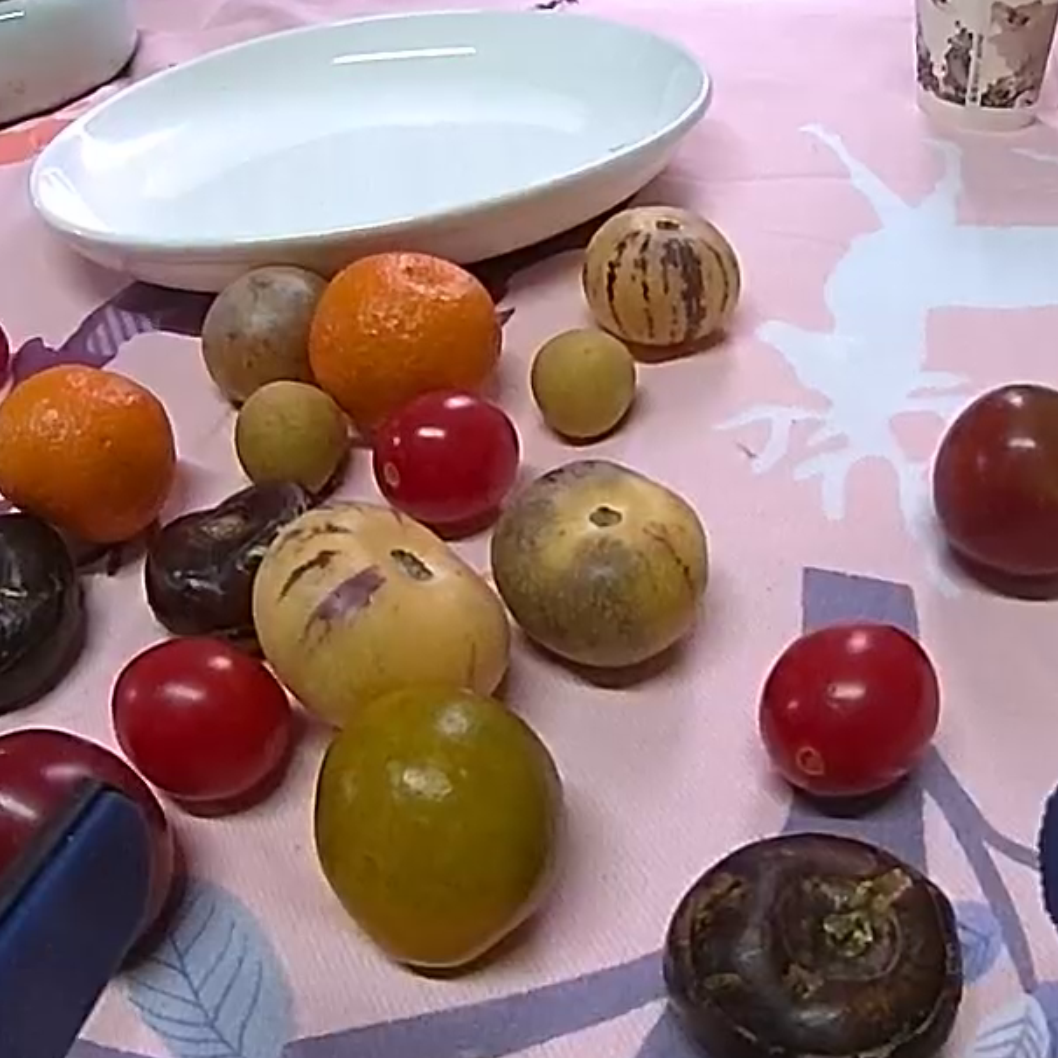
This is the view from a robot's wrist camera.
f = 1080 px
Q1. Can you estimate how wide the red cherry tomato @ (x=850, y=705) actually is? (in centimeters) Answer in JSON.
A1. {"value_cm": 3.0}

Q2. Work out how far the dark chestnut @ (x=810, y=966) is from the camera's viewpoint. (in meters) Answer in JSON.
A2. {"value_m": 0.133}

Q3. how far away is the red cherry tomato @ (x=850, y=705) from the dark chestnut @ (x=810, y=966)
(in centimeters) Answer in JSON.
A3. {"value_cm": 4.6}

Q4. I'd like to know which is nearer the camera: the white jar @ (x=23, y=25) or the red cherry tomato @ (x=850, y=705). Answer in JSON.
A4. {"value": "red cherry tomato"}

